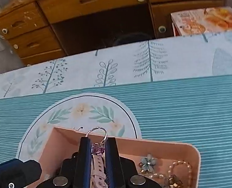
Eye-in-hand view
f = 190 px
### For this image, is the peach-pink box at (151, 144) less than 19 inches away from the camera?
Yes

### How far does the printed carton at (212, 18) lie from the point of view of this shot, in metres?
0.711

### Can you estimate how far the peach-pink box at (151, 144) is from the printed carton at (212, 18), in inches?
28.2

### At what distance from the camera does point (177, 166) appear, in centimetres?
24.3

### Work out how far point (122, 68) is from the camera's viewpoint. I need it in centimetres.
42.6

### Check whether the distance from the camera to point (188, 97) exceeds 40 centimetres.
No

